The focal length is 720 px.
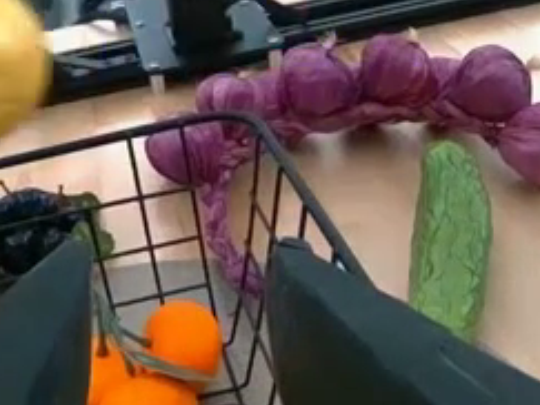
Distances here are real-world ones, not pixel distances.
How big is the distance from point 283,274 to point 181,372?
0.229m

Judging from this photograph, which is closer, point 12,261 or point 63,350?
point 63,350

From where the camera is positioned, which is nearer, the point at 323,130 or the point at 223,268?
the point at 223,268

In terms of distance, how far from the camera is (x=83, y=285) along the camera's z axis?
0.086 m

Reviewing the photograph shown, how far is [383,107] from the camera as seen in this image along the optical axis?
0.503m

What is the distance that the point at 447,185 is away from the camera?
42.5cm

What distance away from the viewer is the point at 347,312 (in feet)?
0.270

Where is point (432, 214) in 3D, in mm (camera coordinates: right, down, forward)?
(84, 5, 413)

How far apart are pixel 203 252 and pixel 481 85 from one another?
8.03 inches

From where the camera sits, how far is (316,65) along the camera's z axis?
1.603ft

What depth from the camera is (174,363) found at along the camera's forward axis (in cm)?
31.7

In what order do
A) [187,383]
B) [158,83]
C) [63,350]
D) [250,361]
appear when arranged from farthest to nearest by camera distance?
1. [158,83]
2. [250,361]
3. [187,383]
4. [63,350]

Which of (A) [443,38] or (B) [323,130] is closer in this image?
(B) [323,130]

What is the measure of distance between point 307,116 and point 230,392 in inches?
8.24

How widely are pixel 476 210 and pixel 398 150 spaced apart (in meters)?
0.119

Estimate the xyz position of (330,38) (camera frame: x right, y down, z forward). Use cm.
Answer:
(4.9, -14.1, 63.3)

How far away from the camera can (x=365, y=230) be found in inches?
17.94

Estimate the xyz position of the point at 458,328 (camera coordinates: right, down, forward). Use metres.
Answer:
(0.082, 0.056, 0.355)

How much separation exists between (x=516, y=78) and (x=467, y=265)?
150 mm

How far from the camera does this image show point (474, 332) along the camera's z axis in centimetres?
37.0

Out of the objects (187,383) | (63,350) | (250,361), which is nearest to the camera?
(63,350)

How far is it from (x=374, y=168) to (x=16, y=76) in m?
0.350

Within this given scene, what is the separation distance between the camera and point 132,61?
0.640m
